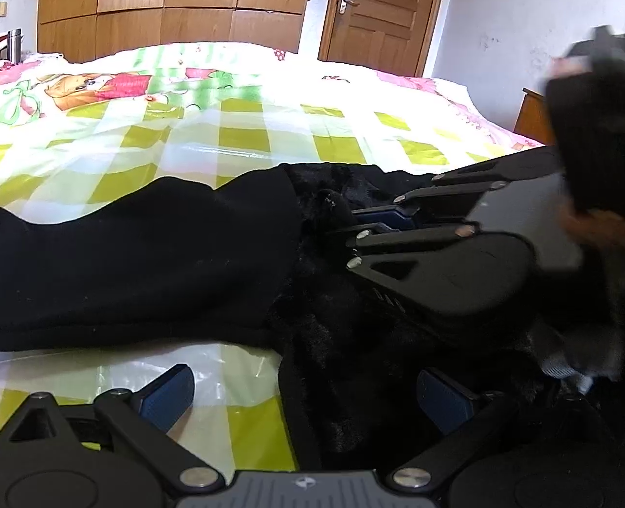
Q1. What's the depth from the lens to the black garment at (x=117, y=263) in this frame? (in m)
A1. It's roughly 0.182 m from the lens.

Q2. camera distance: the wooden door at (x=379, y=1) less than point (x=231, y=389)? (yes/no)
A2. No

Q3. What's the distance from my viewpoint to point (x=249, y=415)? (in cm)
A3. 14.0 cm or so.

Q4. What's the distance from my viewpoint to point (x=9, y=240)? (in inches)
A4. It's about 6.2 in away.

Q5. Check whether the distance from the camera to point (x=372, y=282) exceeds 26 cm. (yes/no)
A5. No

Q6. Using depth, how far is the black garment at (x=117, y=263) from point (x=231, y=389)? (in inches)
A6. It's about 3.9 in.

